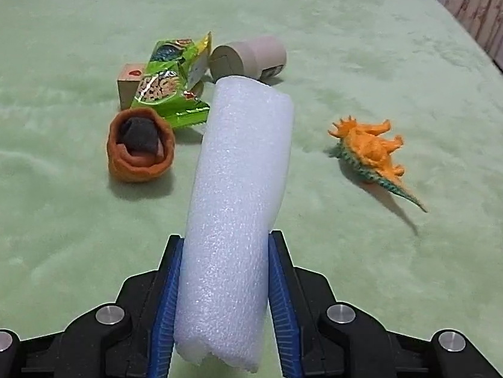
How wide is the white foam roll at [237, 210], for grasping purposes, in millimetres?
29 millimetres
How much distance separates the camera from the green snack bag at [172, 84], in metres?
0.307 metres
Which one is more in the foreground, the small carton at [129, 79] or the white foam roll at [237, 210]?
The white foam roll
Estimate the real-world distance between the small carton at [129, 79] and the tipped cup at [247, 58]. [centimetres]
11.7 centimetres
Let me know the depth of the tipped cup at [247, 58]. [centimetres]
35.7 centimetres
